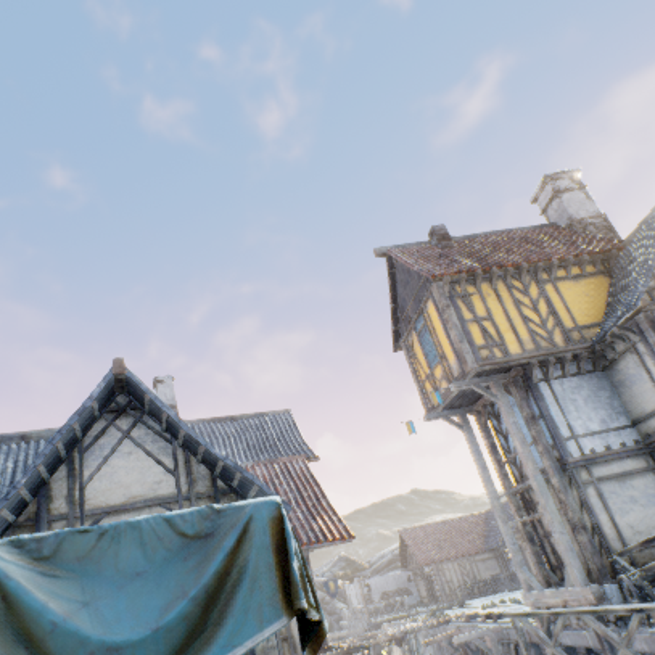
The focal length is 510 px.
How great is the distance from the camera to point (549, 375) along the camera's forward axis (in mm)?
15922

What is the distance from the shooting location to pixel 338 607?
50.7 meters

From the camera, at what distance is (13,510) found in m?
7.48

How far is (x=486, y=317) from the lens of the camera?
16.1 meters

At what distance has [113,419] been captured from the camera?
8.97 meters

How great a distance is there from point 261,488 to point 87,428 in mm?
3287

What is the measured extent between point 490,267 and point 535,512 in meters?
7.67

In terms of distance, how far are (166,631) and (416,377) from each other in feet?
50.3

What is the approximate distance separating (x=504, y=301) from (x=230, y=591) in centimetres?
1370

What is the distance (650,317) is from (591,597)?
731cm

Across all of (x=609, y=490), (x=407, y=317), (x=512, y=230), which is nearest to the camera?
(x=609, y=490)

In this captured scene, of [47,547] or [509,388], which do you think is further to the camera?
[509,388]

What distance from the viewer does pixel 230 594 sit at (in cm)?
472

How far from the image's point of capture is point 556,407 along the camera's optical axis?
15.6m

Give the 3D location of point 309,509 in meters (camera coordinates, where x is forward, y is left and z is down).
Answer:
(14.59, 0.57, 5.24)

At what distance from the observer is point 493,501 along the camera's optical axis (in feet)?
55.4

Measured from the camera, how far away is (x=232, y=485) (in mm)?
8983

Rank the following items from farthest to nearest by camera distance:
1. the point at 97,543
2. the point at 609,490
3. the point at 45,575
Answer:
the point at 609,490
the point at 97,543
the point at 45,575

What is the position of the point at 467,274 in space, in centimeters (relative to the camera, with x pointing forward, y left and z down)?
(1648, -421, -158)

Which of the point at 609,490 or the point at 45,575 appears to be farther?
the point at 609,490

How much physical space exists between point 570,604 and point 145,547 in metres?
13.0

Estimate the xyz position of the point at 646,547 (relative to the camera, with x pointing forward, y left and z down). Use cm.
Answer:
(1385, -800, 565)

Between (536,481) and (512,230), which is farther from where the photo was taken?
(512,230)
